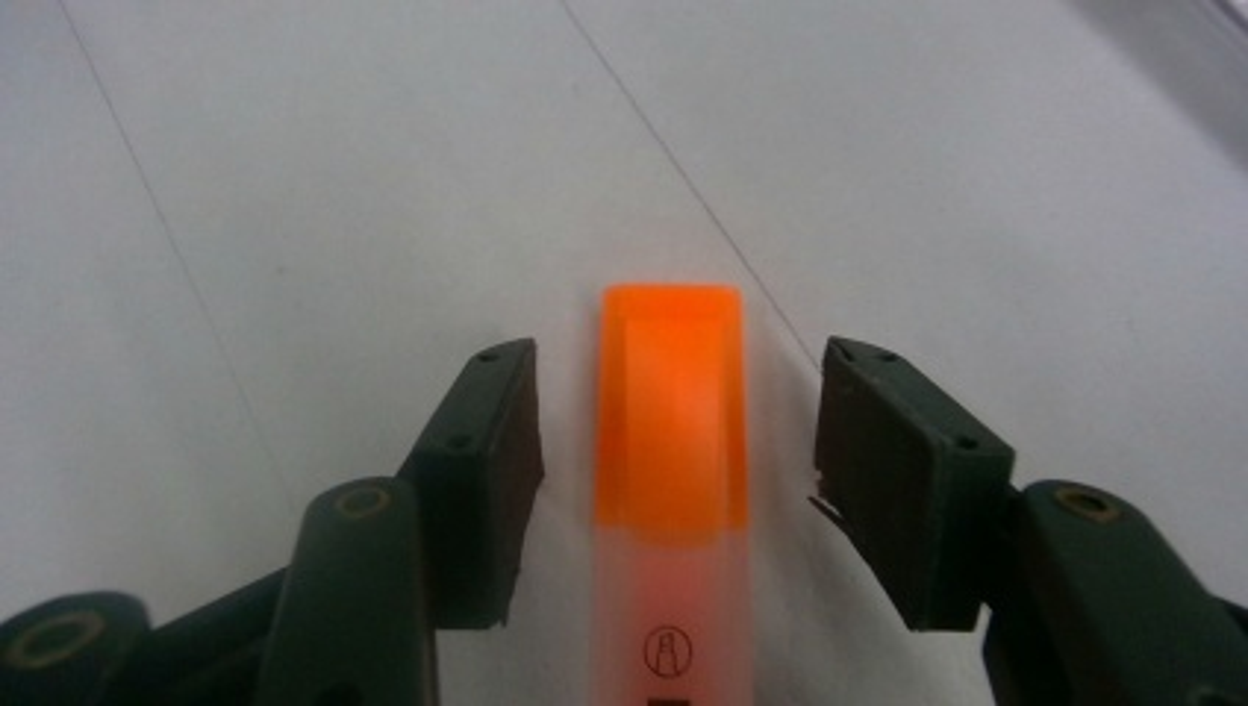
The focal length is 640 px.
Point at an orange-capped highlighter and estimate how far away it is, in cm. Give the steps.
Location: (672, 648)
Edges: (596, 495), (746, 495)
Apparent span = 746 − 596 = 150 px
Physical span ≈ 2.3 cm
Depth = focal length × physical span ÷ apparent span = 640 × 2.3 ÷ 150 = 9.8 cm
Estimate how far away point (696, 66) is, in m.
0.131
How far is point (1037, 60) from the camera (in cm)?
12.9
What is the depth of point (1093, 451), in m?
0.112
